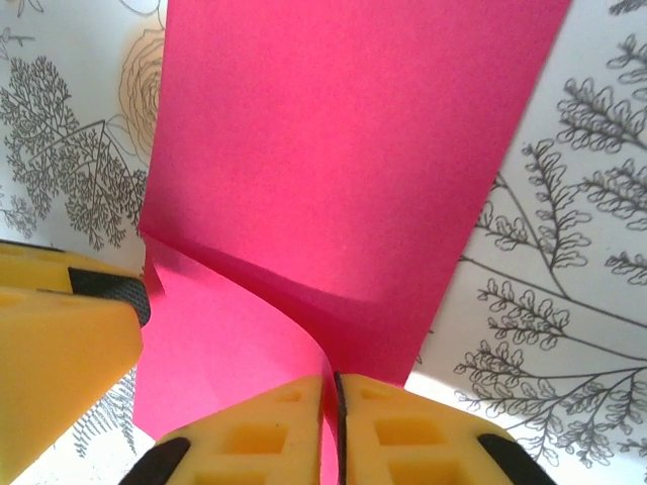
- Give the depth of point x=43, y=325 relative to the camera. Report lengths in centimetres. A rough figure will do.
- The camera is 8 centimetres from point x=43, y=325.
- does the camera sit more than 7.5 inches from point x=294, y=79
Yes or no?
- No.
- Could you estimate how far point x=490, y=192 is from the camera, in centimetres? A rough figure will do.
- 8 centimetres from the camera.
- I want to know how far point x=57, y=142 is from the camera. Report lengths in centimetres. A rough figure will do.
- It's 14 centimetres away.
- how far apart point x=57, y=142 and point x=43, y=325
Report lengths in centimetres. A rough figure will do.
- Around 9 centimetres, point to point.
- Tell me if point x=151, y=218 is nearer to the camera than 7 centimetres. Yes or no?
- No.
